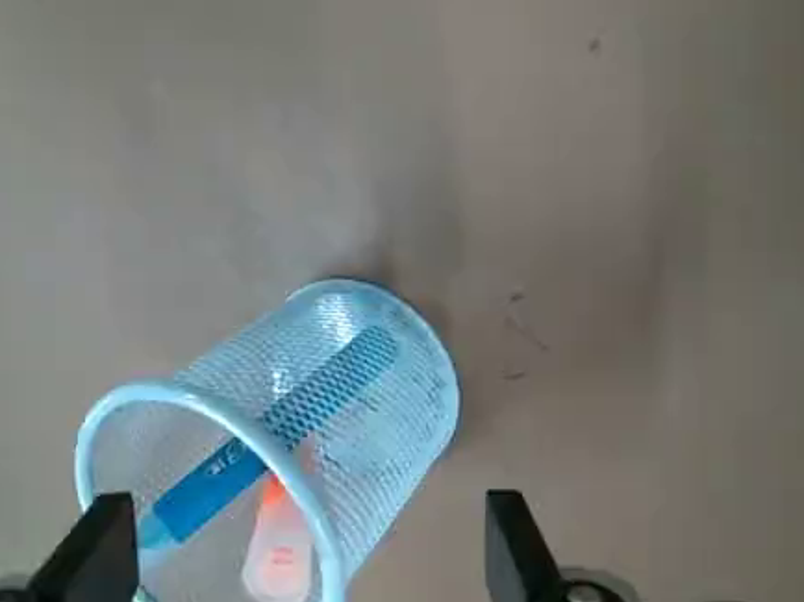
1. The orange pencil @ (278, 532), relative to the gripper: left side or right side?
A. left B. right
A. left
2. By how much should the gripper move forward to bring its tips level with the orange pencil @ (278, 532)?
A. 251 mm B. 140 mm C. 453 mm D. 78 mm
D. 78 mm
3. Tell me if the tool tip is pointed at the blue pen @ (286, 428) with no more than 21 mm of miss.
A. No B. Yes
B. Yes
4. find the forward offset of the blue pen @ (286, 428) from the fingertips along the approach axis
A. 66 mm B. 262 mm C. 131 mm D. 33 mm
D. 33 mm
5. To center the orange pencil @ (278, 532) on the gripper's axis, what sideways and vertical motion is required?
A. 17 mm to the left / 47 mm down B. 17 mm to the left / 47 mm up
A. 17 mm to the left / 47 mm down
